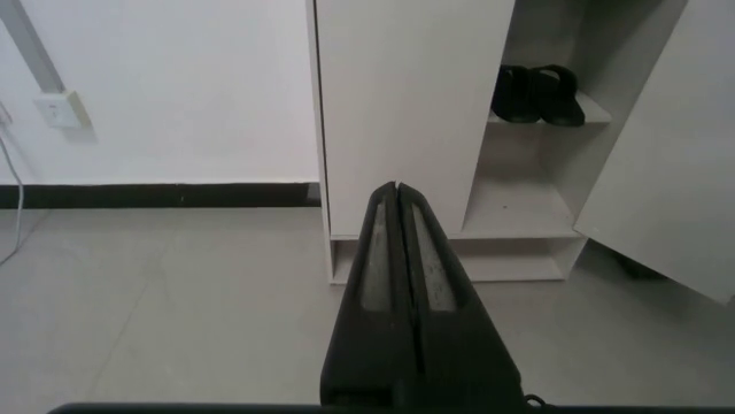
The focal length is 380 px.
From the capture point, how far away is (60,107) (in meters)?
0.71

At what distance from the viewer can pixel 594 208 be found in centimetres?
61.5

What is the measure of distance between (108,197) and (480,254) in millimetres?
840

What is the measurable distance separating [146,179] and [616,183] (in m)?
0.92

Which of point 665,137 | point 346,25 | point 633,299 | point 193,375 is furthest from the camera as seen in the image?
point 633,299

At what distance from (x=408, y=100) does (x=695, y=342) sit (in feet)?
2.21

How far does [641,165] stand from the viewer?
1.775ft

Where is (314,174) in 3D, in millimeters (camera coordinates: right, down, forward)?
(-114, -87, 845)

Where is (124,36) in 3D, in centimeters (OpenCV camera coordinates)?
(-42.3, -31.1, 65.7)

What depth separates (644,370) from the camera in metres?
0.62

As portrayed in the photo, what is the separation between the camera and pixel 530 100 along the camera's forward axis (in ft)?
1.97

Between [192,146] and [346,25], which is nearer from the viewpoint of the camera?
[346,25]

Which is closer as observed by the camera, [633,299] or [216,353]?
[216,353]

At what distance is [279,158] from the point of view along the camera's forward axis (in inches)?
32.19

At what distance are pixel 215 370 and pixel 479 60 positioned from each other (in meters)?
0.60

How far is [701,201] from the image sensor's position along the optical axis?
0.51m

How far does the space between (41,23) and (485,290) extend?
0.92 m

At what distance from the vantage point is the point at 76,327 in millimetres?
658

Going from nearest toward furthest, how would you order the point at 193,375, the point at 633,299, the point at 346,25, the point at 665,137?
1. the point at 346,25
2. the point at 665,137
3. the point at 193,375
4. the point at 633,299

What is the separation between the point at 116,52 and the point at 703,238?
3.277 ft

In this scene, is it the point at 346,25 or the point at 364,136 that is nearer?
the point at 346,25

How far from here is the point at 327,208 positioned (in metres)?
0.59

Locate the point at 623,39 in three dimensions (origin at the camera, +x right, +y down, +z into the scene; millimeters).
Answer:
(386, -259, 555)
